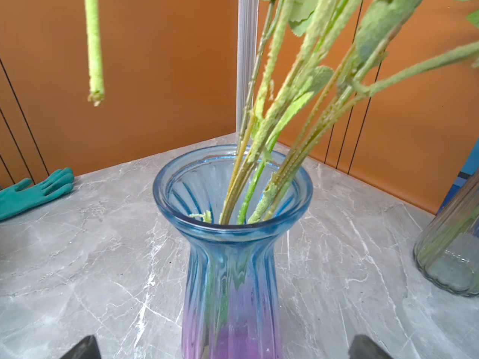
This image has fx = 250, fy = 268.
Quick sanity check: is the vase at (231,327) closer than 1.8 in to the end effector tips?
a. Yes b. No
Answer: b. No
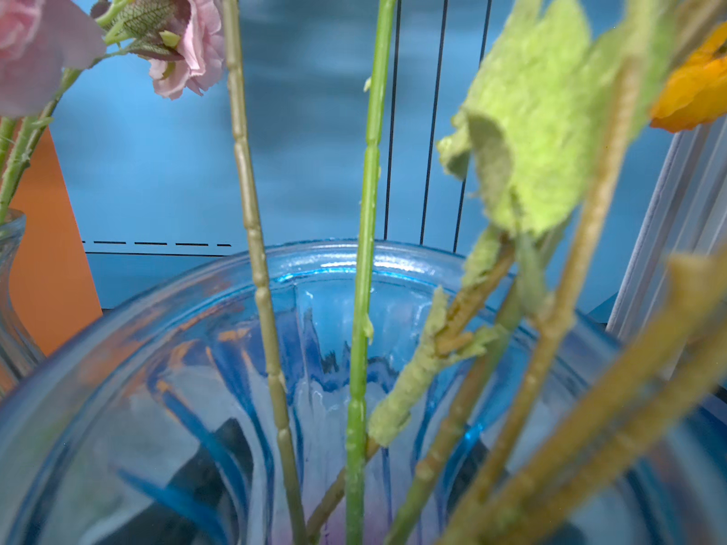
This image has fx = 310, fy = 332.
Quick sanity check: is the vase at (1,356) closer than 10 in to the end effector tips?
a. Yes b. No
Answer: a. Yes
